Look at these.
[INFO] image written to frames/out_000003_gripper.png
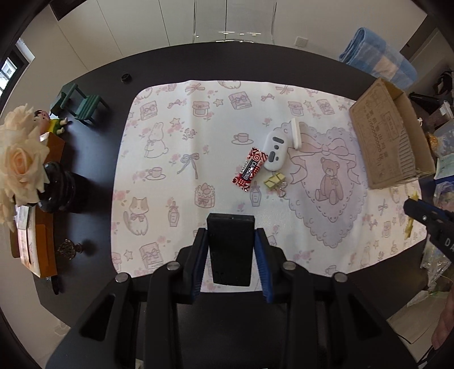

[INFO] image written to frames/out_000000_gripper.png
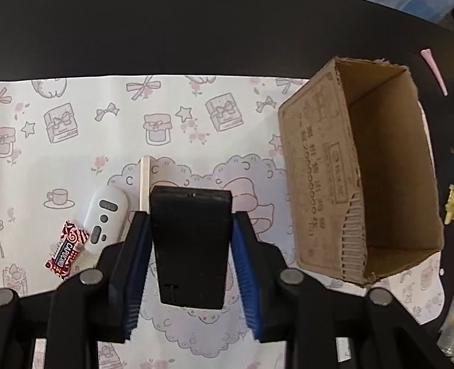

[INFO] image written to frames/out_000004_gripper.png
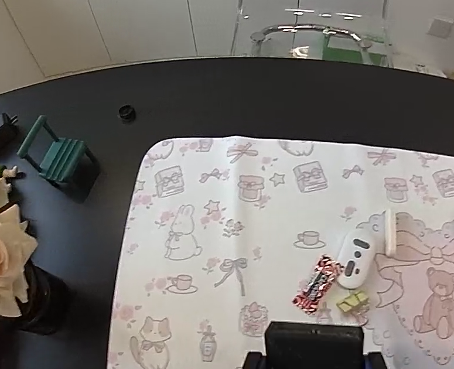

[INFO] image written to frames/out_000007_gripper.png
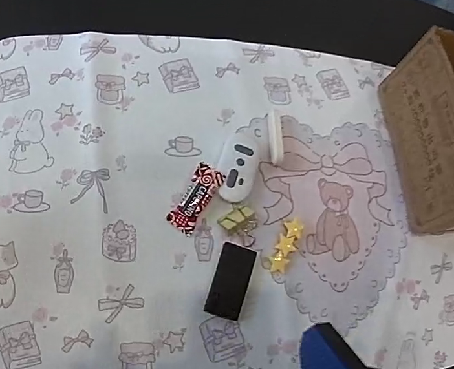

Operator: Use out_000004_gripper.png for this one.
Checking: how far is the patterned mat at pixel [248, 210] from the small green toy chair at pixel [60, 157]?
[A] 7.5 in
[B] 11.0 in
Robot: [B]
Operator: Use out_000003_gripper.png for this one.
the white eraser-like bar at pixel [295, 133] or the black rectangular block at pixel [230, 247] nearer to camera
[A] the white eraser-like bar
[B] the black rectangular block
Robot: [B]
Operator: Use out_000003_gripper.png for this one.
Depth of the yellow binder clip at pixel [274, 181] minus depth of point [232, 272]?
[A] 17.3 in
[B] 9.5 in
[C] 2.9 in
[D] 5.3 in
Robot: [D]
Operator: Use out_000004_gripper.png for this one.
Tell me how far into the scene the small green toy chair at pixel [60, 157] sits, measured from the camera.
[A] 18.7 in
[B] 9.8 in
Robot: [A]
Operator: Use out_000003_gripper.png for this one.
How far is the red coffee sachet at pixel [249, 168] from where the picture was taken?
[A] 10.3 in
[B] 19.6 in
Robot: [A]
